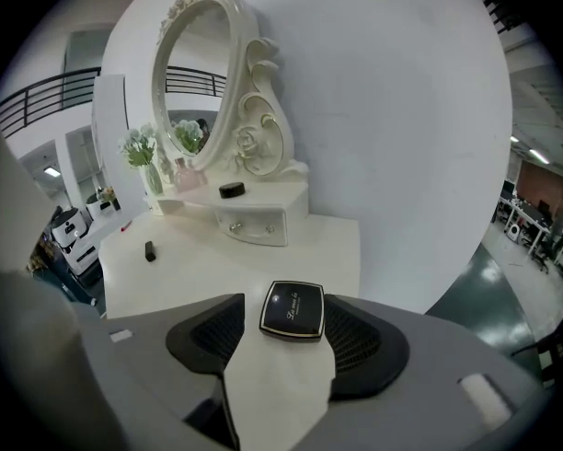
What distance is there between the black compact at (x=293, y=310) and the surface at (x=230, y=112)?
A: 16.1 in
B: 34.8 in
Answer: A
I'd like to know which is nearer the camera: the black compact at (x=293, y=310) or the surface at (x=230, y=112).
A: the black compact at (x=293, y=310)
B: the surface at (x=230, y=112)
Answer: A
Using depth, how far is the surface at (x=257, y=279) from the surface at (x=325, y=100)?
A: 14.2 in
B: 6.7 in
C: 1.5 in
D: 3.2 in
Answer: A
What depth would a depth sensor at the camera report for the surface at (x=325, y=100)?
A: 8.7 in
B: 5.5 in
Answer: A
The surface at (x=356, y=206) to the surface at (x=331, y=248), how far?
A: 3.7 in
B: 5.5 in
Answer: B
What is the Euclidean distance between the surface at (x=267, y=268) and the surface at (x=351, y=279)?
A: 5.3 in
B: 3.2 in
C: 8.9 in
D: 1.9 in
Answer: A
please estimate depth for the surface at (x=331, y=248)
A: 24.9 in
B: 9.8 in
C: 39.7 in
D: 15.6 in
Answer: B
Which lies at the greater depth: the surface at (x=351, y=279) or the surface at (x=356, y=206)?
A: the surface at (x=351, y=279)
B: the surface at (x=356, y=206)
Answer: B
